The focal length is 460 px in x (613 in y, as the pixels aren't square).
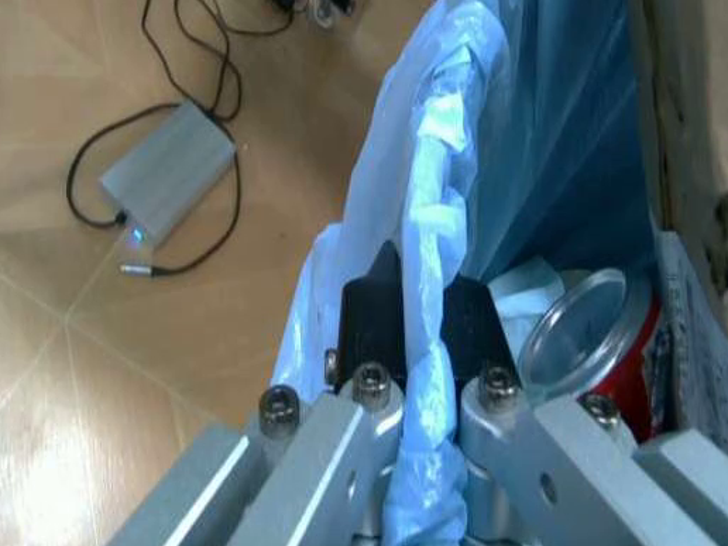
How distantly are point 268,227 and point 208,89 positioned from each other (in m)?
0.310

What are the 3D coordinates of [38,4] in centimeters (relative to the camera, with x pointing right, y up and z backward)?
(-70.2, 43.4, -99.0)

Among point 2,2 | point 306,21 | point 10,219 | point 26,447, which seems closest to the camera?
point 26,447

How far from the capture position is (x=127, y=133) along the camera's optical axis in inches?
38.02

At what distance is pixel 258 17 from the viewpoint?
126.8cm

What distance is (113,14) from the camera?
106.5cm

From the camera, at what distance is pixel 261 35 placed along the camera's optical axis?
1.244 meters

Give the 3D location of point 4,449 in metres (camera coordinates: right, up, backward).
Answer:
(-0.535, -0.197, -0.688)

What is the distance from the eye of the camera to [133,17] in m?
1.084

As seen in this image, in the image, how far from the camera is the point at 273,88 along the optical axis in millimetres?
1190

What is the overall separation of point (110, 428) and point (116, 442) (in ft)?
0.065

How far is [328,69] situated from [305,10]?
0.176 meters

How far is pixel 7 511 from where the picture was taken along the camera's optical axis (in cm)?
66.5

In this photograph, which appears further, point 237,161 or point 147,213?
point 237,161

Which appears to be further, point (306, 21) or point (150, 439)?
point (306, 21)

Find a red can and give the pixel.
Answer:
(600, 344)

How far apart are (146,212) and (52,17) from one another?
43.9 centimetres

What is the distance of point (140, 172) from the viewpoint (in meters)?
0.895
